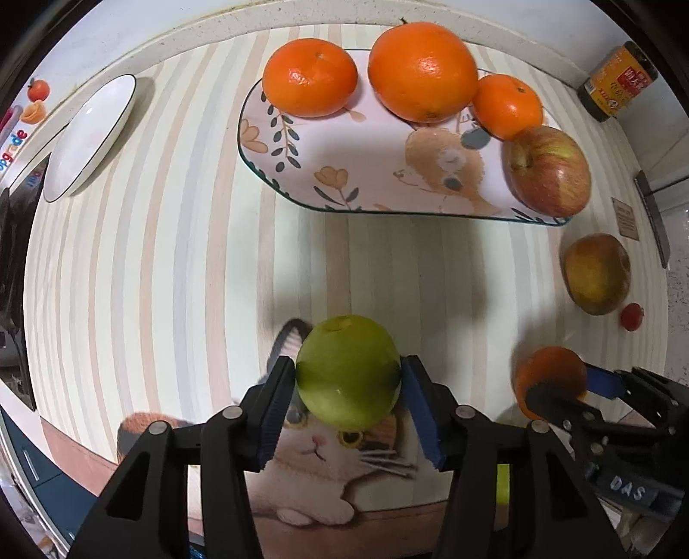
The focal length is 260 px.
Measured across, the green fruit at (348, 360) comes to 4.5 cm.
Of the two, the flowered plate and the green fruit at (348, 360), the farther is the flowered plate.
